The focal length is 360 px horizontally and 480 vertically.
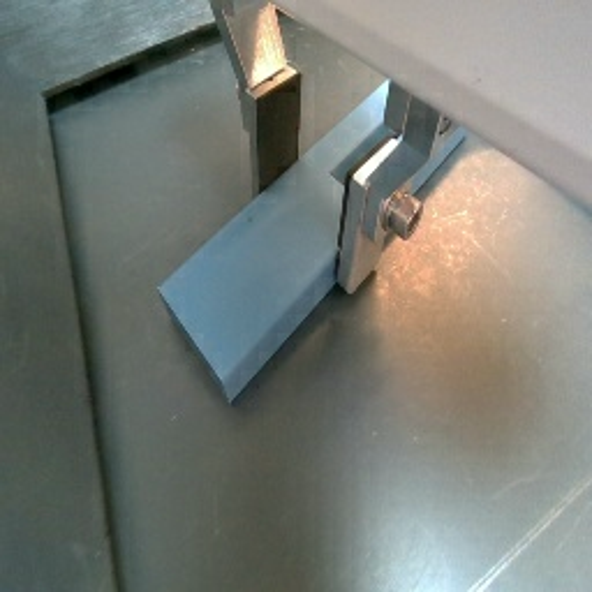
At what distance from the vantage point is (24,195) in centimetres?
15.1

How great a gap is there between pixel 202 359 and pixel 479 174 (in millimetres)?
139

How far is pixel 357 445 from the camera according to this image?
0.382 ft

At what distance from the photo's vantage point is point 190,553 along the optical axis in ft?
0.345

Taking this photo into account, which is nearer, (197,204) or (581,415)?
(581,415)

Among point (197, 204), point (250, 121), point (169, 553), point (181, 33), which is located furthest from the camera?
point (181, 33)

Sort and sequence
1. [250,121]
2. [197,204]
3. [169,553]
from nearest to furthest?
[169,553], [250,121], [197,204]

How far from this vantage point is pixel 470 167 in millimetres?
170

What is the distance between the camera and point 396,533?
0.344 ft

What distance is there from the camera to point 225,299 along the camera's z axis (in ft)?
0.447

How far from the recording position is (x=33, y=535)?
90 millimetres

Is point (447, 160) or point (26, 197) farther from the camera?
point (447, 160)

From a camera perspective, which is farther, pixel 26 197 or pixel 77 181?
pixel 77 181

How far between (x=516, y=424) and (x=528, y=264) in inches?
2.11

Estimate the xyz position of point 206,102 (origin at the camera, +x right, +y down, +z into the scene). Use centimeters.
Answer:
(-4.7, -8.3, 20.5)

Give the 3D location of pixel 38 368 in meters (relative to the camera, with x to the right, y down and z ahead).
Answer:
(-0.080, 0.017, 0.114)

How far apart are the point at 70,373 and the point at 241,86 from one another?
10.0 cm

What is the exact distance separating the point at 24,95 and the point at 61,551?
18.2 cm

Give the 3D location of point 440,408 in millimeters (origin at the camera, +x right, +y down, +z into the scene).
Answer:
(51, 27, 120)

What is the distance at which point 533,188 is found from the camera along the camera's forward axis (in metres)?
0.162

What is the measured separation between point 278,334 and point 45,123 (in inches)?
6.15

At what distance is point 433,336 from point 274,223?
0.071 metres

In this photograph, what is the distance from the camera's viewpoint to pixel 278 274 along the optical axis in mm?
140
